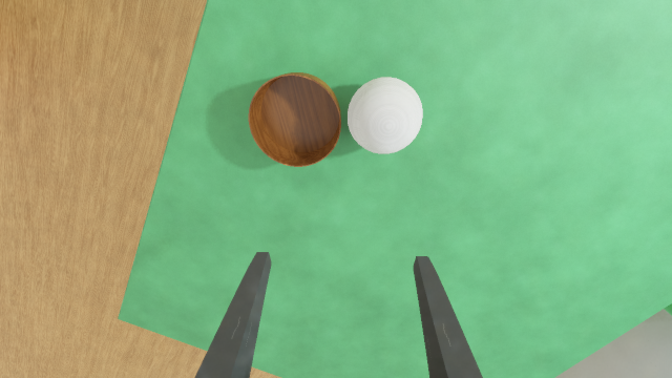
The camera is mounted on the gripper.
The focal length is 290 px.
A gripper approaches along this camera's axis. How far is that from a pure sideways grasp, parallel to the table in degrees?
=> 63
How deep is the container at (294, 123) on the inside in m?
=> 0.028
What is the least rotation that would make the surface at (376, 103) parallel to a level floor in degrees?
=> 37
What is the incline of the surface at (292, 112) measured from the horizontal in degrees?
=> 0
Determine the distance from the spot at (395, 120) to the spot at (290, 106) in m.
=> 0.094
